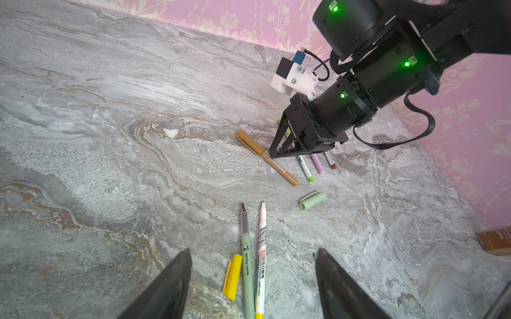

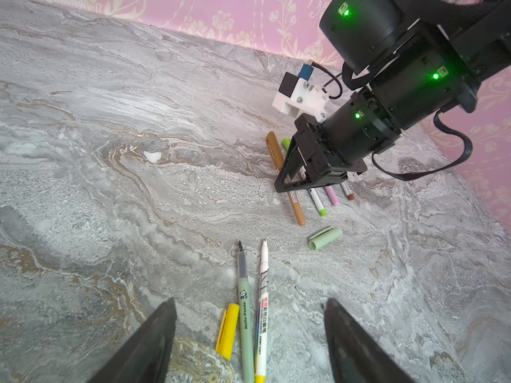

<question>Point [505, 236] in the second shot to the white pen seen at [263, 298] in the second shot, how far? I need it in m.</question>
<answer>0.610</answer>
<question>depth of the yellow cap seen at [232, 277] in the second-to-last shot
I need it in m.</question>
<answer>0.206</answer>
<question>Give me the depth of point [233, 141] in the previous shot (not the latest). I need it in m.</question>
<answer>0.319</answer>
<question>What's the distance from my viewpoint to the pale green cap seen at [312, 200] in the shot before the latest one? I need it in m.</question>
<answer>0.298</answer>
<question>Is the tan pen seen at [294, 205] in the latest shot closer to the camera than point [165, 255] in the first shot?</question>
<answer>no</answer>
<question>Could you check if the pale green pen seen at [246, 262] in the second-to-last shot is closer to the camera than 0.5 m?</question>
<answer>yes</answer>
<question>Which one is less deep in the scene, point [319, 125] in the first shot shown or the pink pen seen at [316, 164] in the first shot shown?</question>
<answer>point [319, 125] in the first shot shown</answer>
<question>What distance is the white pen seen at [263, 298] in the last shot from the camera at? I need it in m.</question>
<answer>0.230</answer>
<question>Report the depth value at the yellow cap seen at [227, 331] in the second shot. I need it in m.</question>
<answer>0.204</answer>
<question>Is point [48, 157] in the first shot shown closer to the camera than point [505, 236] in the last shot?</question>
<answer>yes</answer>
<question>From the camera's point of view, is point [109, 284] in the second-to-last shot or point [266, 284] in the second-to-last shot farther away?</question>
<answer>point [266, 284] in the second-to-last shot</answer>
